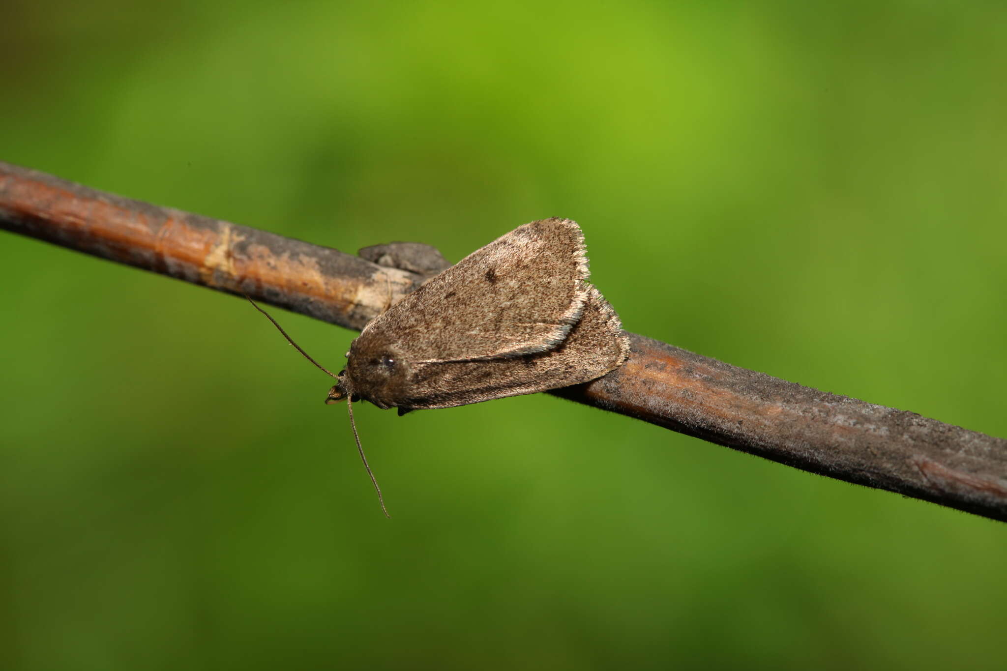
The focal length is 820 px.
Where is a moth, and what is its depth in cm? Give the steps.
Location: (488, 330)
Endpoints: (325, 399), (597, 291)
Span in the image = sqrt((597 - 325)**2 + (399 - 291)**2) = 293 px
Real span ~ 1.6 cm
Distance = focal length * real span / span in the image = 820 * 1.6 / 293 = 4.5 cm
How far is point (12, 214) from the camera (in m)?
0.044
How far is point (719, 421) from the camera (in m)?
0.037
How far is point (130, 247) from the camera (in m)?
0.044
